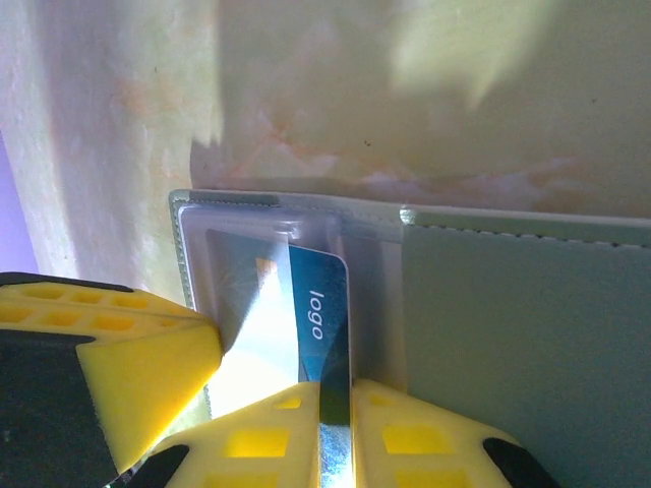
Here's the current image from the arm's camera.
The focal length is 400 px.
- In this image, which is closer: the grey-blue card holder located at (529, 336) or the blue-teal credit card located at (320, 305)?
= grey-blue card holder
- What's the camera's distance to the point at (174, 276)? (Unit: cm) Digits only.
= 17.5
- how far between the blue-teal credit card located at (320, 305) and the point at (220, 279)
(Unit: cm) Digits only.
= 4.3
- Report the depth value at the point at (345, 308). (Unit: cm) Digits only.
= 8.4
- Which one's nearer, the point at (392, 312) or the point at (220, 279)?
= point at (392, 312)
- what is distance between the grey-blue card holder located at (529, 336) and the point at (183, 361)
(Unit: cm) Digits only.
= 8.8
